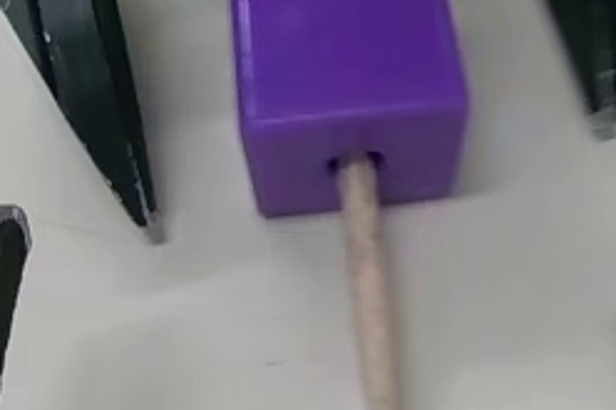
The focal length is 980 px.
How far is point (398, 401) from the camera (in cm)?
12.4
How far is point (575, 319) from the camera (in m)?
0.125
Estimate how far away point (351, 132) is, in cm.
12.3
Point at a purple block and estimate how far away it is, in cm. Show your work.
Position in the image: (346, 68)
Edge pixels: (236, 83), (458, 57)
Span in pixels = √((458 − 236)² + (83 − 57)²) = 224 px
Actual span ≈ 2.8 cm
Depth = focal length × actual span ÷ span in pixels = 980 × 2.8 ÷ 224 = 12.2 cm
